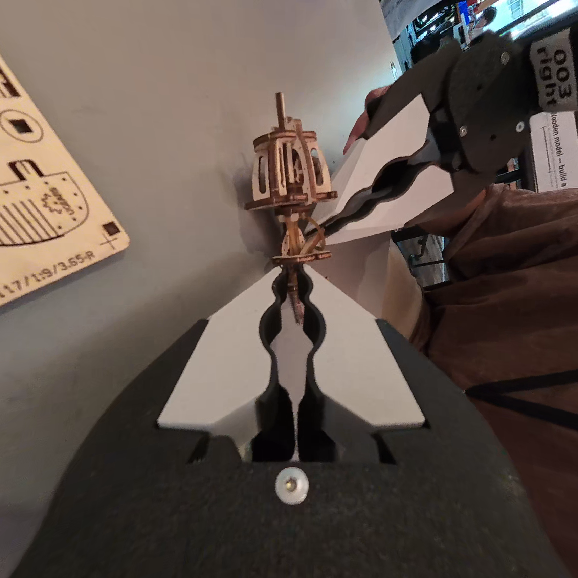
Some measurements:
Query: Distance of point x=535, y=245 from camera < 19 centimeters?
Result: no
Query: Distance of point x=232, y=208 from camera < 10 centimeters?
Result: no
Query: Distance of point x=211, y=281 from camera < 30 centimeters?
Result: yes
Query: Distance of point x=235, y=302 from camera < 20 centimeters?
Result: yes
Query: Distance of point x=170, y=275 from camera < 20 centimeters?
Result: yes
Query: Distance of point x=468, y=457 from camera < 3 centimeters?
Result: no
